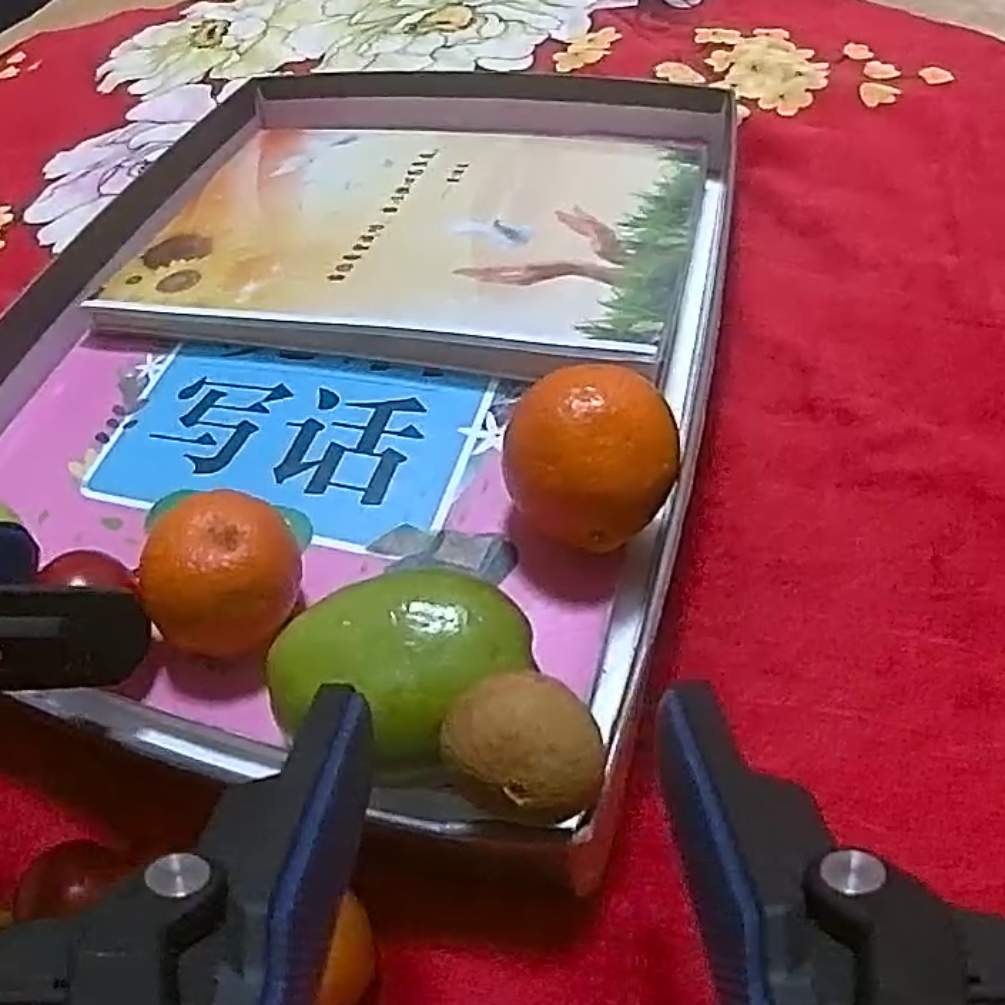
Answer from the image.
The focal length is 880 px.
Q: Is the brown round fruit seen at (519,741) or the orange seen at (590,458) bigger in real life?
A: orange
Q: Vertically in the image, from the orange seen at (590,458) to the brown round fruit seen at (519,741): up or down?
A: down
Q: camera-relative depth of the orange seen at (590,458) versus the brown round fruit seen at (519,741): farther or closer?
A: farther
